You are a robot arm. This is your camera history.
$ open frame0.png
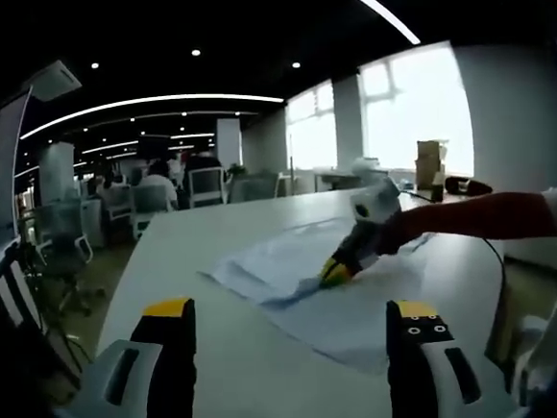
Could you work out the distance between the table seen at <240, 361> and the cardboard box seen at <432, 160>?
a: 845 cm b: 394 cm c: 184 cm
c
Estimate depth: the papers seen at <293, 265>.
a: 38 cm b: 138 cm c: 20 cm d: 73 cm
a
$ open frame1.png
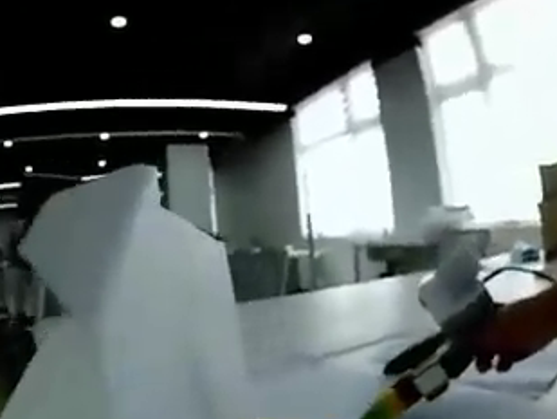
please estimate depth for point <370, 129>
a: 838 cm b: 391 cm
b
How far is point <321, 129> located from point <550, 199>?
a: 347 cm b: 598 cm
a
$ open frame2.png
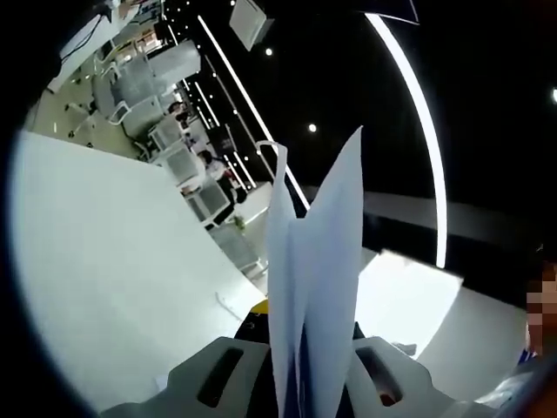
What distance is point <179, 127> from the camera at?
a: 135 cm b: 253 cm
b
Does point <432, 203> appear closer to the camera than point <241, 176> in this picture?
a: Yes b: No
a
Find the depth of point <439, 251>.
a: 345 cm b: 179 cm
b
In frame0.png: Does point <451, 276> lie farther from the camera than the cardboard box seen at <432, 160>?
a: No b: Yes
a
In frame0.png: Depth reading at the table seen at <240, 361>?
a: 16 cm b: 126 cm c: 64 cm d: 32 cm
a
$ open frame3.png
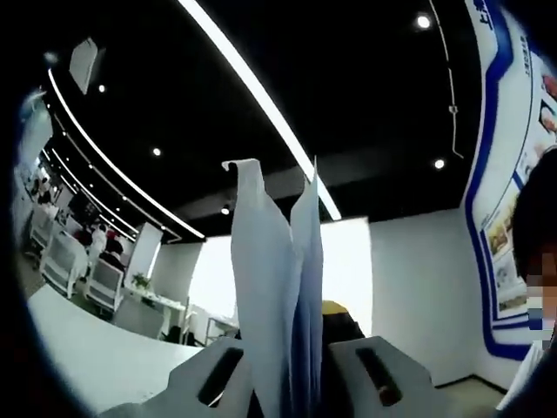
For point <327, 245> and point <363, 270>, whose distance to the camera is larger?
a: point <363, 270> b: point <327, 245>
b
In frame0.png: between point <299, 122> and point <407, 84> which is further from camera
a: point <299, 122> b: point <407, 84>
a
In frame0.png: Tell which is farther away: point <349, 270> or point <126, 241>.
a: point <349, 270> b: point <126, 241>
b
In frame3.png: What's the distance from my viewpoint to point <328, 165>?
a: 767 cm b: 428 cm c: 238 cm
c
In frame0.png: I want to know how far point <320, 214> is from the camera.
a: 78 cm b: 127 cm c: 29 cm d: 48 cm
a
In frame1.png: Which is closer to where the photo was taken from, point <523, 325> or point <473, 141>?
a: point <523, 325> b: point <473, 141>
a
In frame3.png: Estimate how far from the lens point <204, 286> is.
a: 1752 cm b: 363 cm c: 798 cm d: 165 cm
b
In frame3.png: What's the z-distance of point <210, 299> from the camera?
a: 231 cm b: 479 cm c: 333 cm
c
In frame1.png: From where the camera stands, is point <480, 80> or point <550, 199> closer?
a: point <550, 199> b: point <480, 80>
a
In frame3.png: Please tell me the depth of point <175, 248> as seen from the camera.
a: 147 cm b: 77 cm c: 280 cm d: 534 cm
d
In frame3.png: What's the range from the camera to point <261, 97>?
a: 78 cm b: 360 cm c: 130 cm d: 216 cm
c
